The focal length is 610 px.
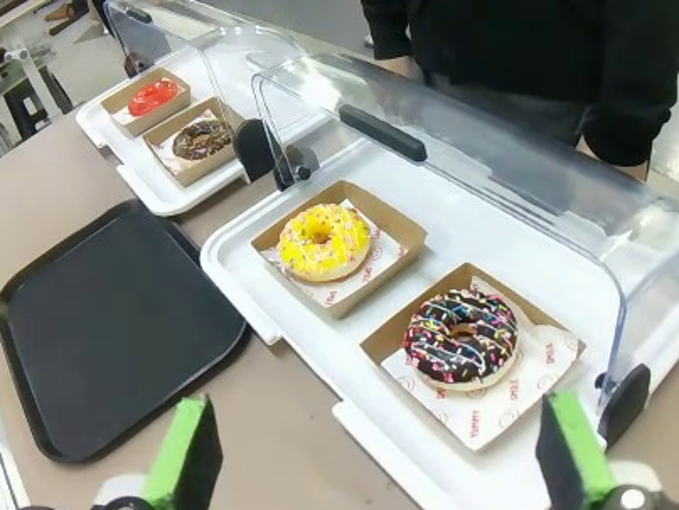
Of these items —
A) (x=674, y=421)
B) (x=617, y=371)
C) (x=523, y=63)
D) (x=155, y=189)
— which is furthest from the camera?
(x=155, y=189)

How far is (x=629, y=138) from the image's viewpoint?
0.587 meters

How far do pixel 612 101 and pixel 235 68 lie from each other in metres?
0.410

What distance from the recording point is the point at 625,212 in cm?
35.7

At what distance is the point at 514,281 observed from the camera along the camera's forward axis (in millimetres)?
556

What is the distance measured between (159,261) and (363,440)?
1.200 feet

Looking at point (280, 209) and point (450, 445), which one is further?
point (280, 209)

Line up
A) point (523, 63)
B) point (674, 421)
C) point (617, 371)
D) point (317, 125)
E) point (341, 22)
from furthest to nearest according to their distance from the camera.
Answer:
point (341, 22) → point (317, 125) → point (523, 63) → point (674, 421) → point (617, 371)

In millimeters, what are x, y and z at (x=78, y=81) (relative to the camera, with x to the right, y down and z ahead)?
(-1536, -997, 3232)

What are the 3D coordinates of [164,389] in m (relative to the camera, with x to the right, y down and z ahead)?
(-0.172, 0.133, 0.571)

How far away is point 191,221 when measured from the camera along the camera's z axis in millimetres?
747

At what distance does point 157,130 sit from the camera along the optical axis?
877 mm

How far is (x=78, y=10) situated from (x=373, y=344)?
4511 mm

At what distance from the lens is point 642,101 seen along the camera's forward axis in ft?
1.806

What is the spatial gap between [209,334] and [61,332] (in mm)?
204

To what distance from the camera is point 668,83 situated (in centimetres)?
53.0

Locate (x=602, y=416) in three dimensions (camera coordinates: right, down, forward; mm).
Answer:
(187, 118, 397)

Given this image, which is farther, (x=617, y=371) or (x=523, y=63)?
(x=523, y=63)

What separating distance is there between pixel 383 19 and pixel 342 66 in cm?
29.5

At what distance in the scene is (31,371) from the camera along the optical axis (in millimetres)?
633

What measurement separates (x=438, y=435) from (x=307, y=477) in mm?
112

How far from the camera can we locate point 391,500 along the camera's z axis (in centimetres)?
44.3

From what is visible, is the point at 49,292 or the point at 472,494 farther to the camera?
the point at 49,292
